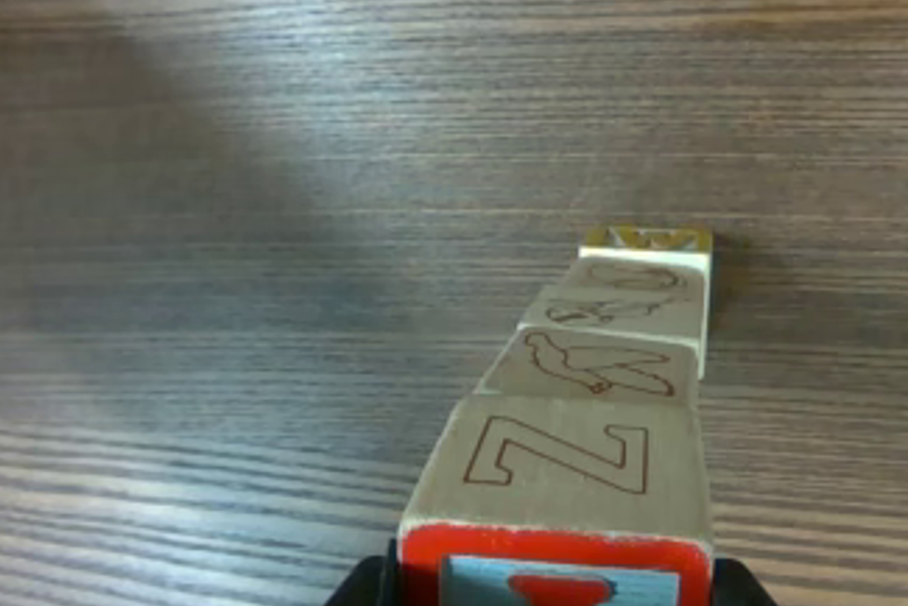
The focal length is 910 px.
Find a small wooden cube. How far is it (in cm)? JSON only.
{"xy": [554, 540], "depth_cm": 8.6}
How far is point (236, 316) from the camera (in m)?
0.26
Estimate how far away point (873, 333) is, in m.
0.23
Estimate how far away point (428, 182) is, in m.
0.24
